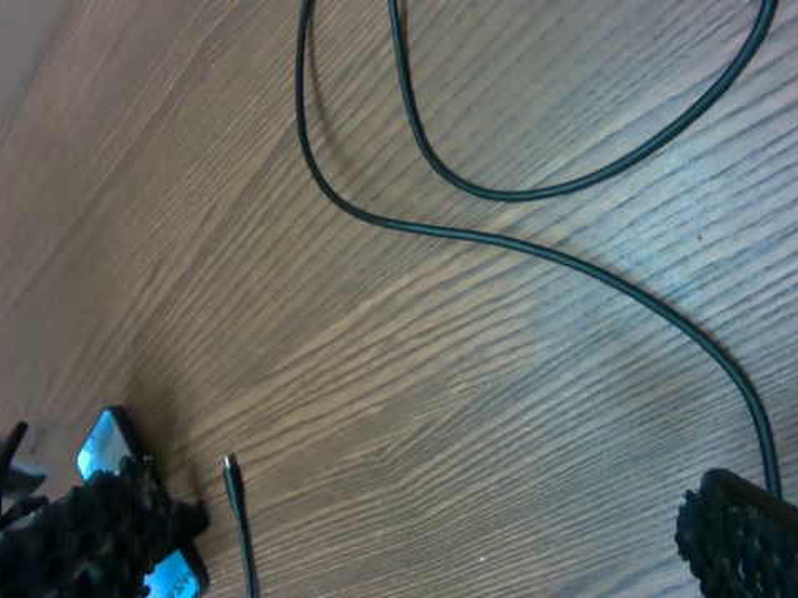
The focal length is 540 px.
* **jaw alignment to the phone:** left 17.8 centimeters, then down 24.8 centimeters
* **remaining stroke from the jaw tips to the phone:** 17.6 centimeters
